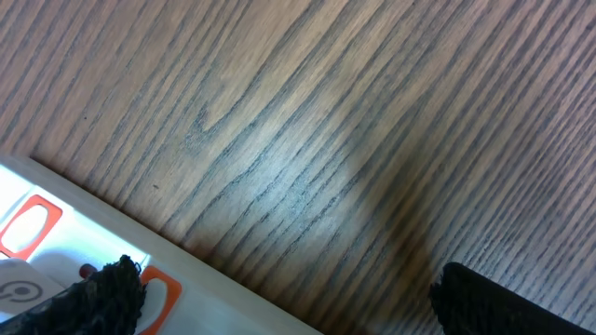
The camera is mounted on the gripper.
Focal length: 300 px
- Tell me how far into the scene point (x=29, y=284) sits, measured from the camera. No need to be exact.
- 8 cm.
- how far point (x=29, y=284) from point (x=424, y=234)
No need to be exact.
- 12 cm.
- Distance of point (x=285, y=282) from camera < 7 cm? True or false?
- False.
